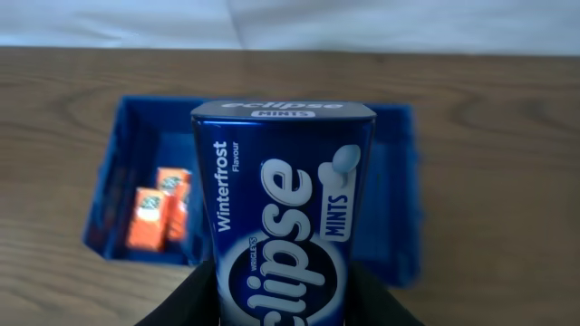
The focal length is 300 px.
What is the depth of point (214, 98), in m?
0.40
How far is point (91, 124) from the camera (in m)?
0.40
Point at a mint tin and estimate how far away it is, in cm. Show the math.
Location: (285, 198)
Edges: (207, 213), (356, 213)
Size in pixels = 356 - 207 = 149 px
Real size ≈ 3.3 cm
Distance from the camera = focal length × real size / size in pixels = 300 × 3.3 / 149 = 6.6 cm
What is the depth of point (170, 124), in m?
0.35
